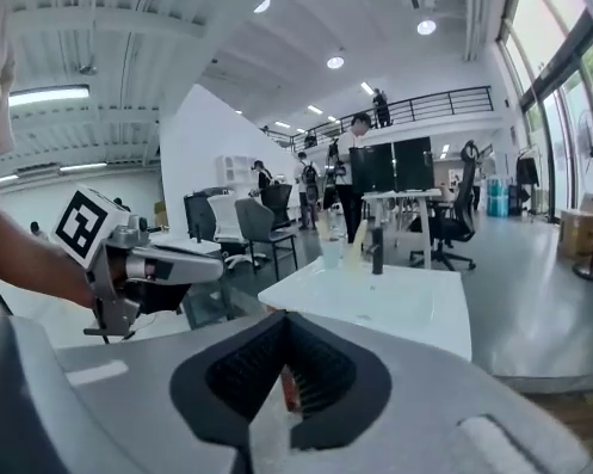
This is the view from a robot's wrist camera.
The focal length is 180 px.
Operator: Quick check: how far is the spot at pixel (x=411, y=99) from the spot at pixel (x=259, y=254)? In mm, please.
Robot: Around 6448 mm.
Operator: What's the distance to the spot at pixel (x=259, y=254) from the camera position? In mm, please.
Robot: 2323 mm or so.
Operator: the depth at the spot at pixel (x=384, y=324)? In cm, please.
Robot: Around 39.6 cm.
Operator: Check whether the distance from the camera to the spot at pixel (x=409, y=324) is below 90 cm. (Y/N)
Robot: Y
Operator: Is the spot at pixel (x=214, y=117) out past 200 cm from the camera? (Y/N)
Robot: Y
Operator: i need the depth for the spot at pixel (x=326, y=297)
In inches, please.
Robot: The spot at pixel (x=326, y=297) sits about 21.6 in away.
